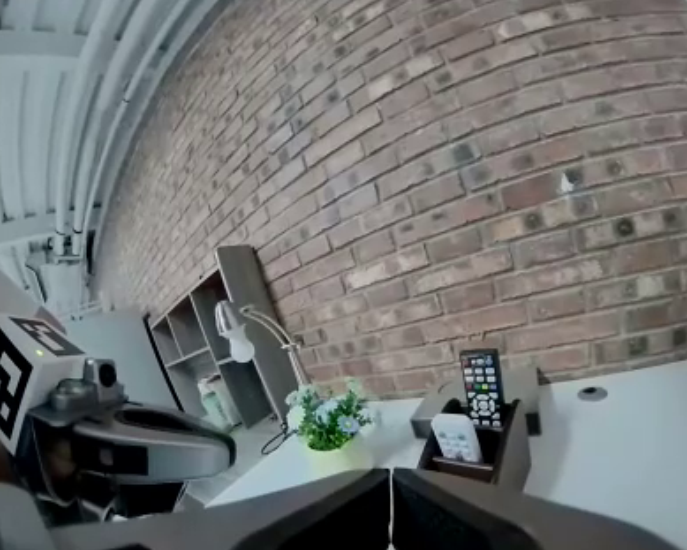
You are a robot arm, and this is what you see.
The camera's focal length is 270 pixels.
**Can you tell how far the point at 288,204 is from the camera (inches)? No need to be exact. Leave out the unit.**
32

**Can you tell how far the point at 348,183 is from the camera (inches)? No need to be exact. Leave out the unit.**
27

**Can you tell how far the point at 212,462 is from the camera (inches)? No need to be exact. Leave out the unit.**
6

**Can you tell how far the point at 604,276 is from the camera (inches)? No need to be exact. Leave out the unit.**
15

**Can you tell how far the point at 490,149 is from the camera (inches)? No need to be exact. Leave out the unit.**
19

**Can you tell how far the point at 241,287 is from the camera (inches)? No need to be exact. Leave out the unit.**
33

